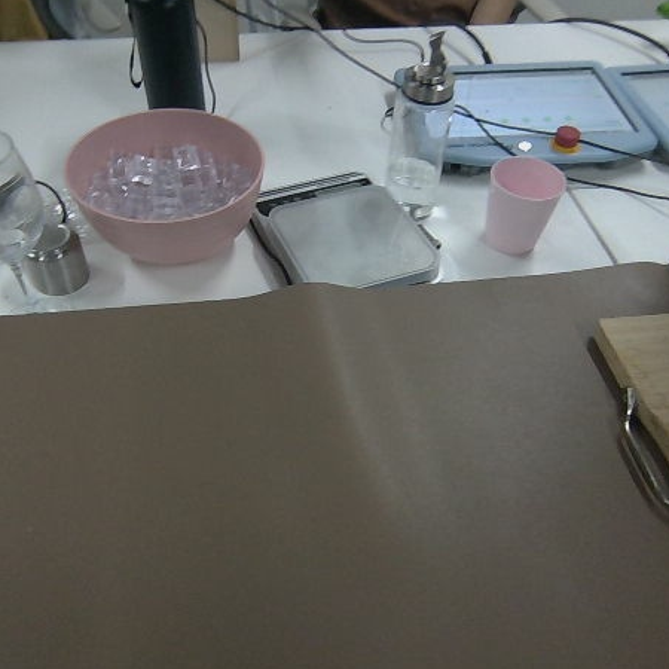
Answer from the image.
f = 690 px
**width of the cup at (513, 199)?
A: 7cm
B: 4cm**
A: 7cm

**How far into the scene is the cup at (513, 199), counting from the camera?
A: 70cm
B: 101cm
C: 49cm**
A: 70cm

